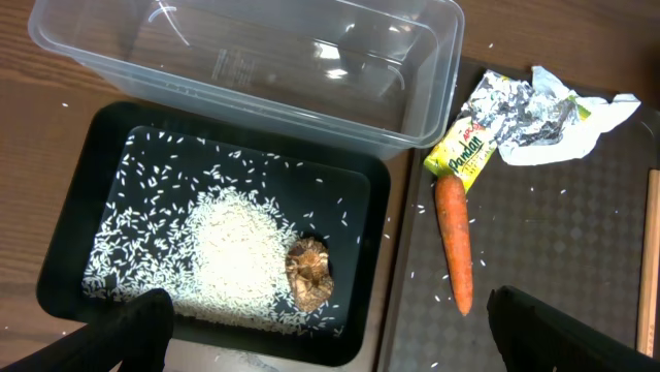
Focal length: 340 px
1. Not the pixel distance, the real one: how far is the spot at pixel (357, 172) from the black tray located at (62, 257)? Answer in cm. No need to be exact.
Around 27 centimetres
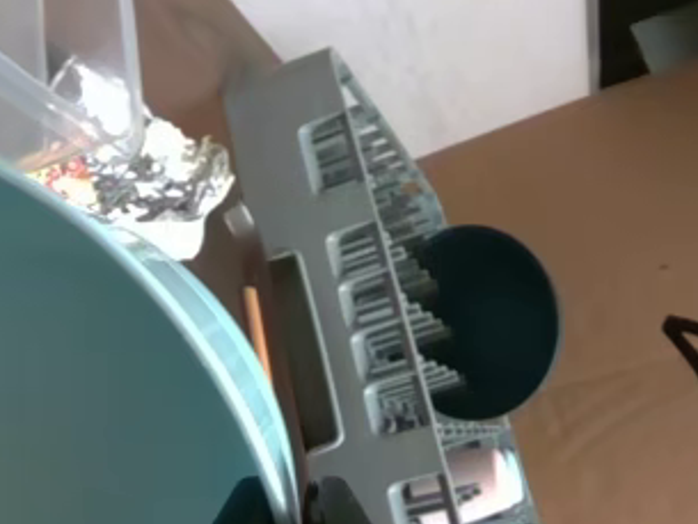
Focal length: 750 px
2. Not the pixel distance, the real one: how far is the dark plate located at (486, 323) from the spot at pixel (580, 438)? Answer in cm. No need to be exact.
Around 40 centimetres
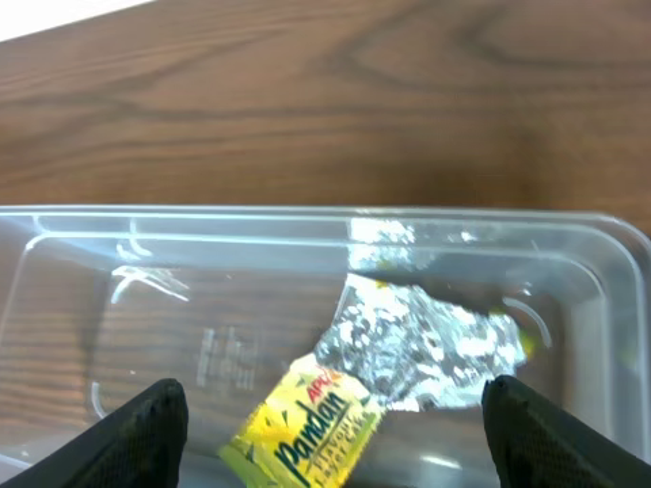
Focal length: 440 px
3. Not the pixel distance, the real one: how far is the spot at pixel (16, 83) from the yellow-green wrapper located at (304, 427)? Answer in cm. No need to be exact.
Around 42 centimetres
